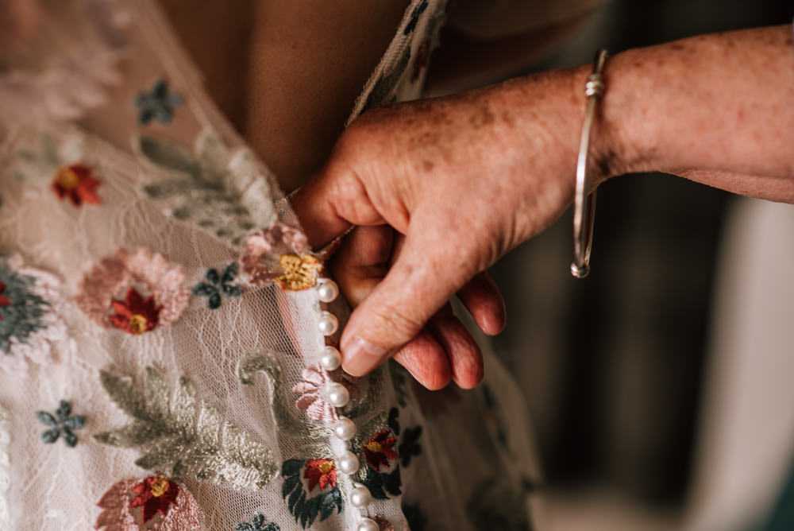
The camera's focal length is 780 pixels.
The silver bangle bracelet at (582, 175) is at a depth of 22.3 centimeters.
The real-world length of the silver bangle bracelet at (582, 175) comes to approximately 6.7 centimeters.
